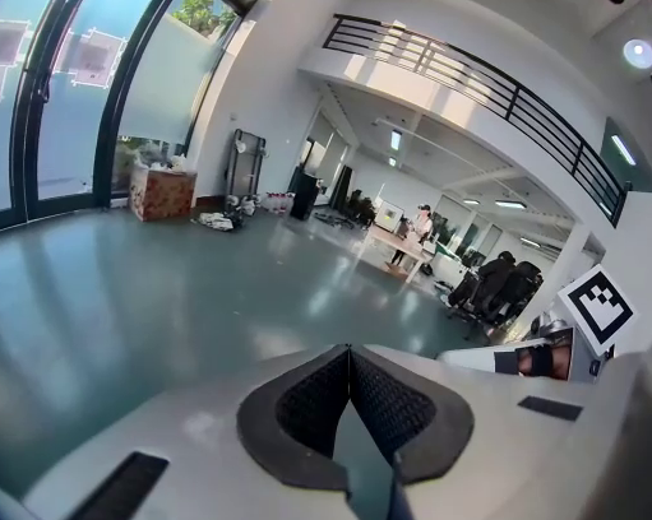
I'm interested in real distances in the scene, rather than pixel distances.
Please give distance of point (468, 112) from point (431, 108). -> 0.52 m
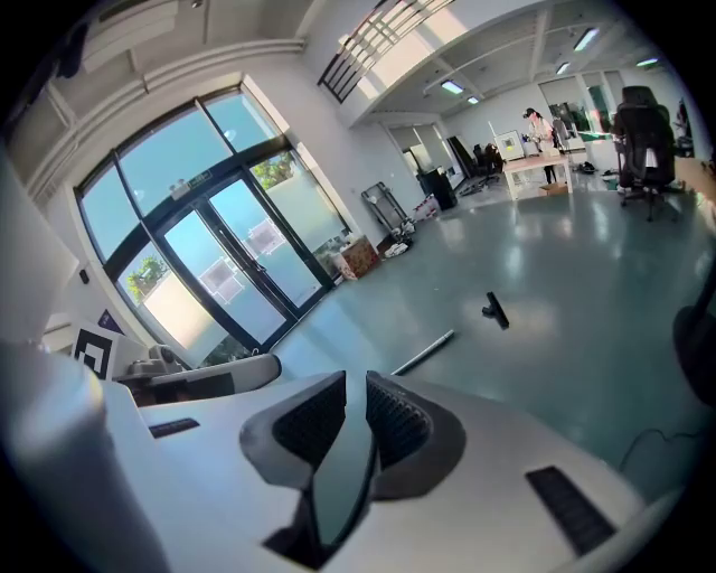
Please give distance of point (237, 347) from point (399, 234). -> 3.20 m
